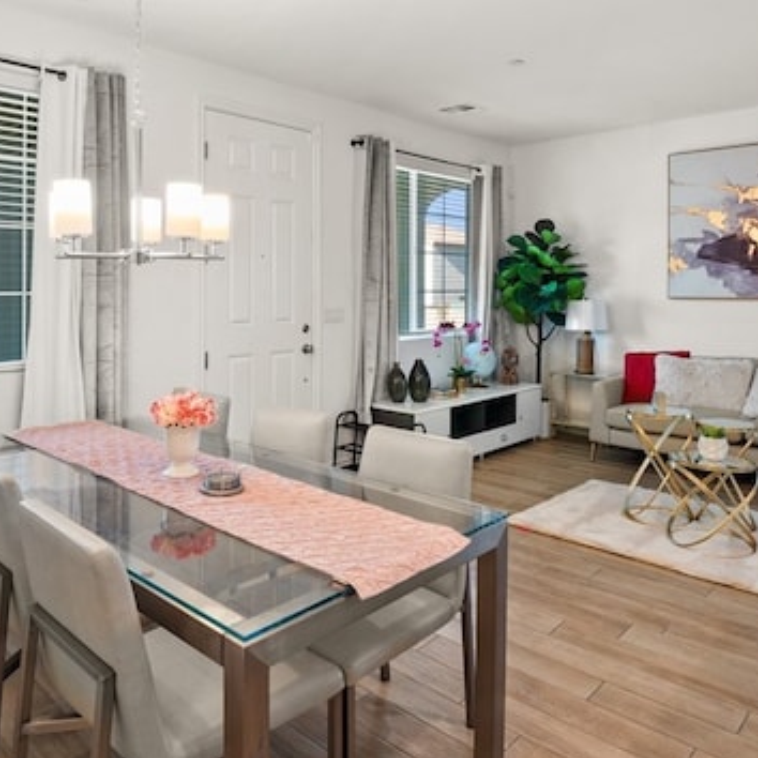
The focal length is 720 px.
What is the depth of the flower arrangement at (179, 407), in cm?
234.8
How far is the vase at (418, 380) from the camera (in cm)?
545.7
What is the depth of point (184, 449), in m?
2.404
